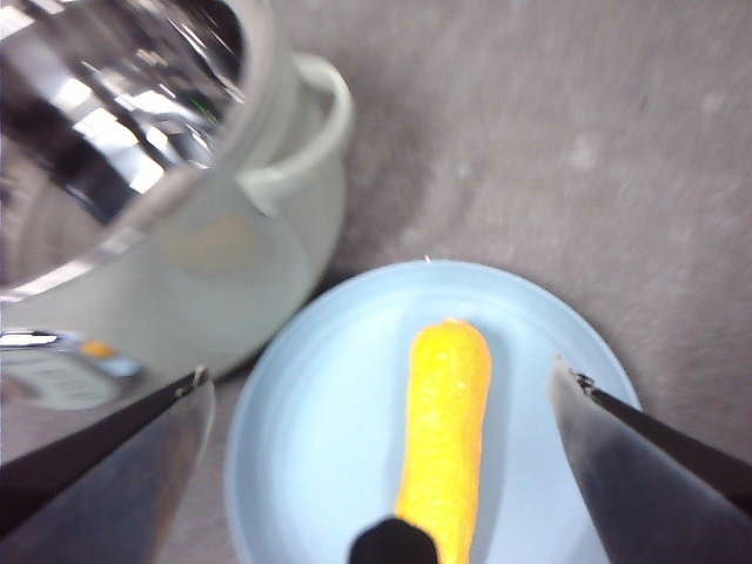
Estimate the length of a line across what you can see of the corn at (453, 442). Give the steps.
True size ≈ 3.5 cm
Opposite edges: (406, 437), (482, 445)
Size in the image = √((482 - 406)² + (445 - 437)²) = 76 px
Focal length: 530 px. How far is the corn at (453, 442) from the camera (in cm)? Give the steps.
Depth = focal length · true size / size in the image = 530 · 3.5 / 76 = 24.4 cm
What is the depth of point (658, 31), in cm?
37.5
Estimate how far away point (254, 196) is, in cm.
22.8
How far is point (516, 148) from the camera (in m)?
0.353
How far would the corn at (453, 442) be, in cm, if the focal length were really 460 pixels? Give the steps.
Depth = focal length · true size / size in the image = 460 · 3.5 / 76 = 21.2 cm
